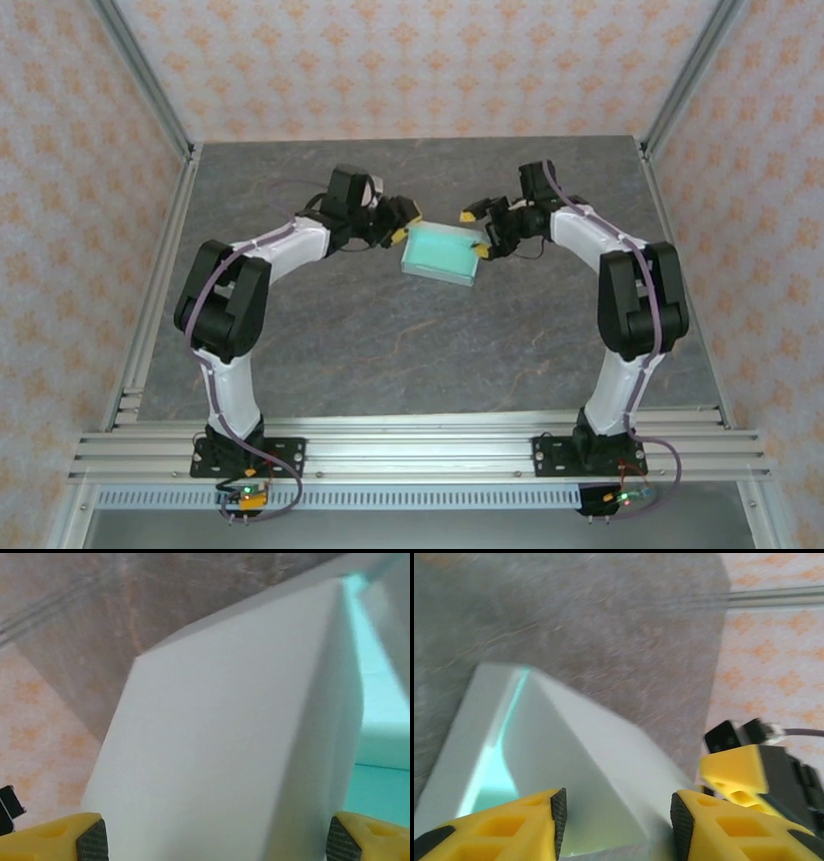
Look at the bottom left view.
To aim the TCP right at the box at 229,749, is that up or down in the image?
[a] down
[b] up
[b] up
